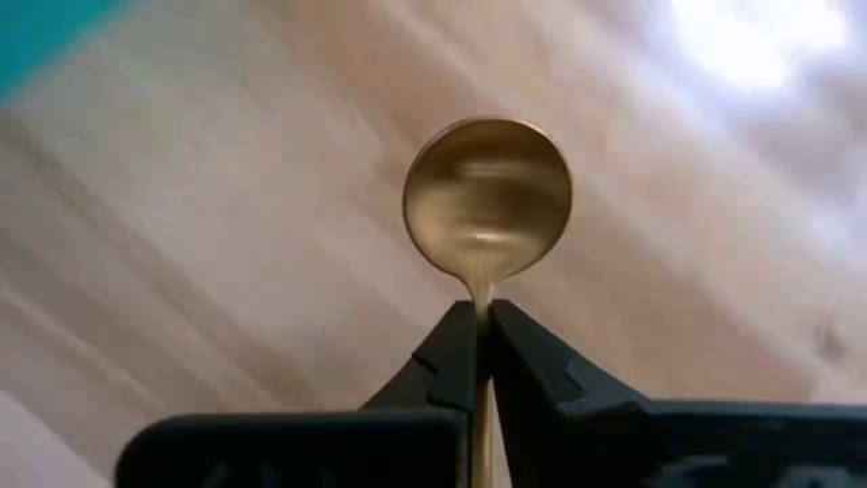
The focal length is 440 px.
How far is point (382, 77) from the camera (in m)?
0.160
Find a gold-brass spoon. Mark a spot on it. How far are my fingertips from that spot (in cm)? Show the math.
Where the fingertips would meet: at (484, 320), depth: about 10.9 cm
Gold-brass spoon: at (488, 197), depth: about 10.7 cm
Forward = object depth - fingertip depth = 10.7 - 10.9 = -0.2 cm
Right of the fingertips: about 0.1 cm
Down from the fingertips: about -3.0 cm
Straight-line distance = sqrt(forward^2 + right^2 + down^2) = sqrt((-0.2)^2 + 0.1^2 + (-3.0)^2) = 3.0 cm
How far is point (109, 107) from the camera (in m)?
0.144
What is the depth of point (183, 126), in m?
0.146
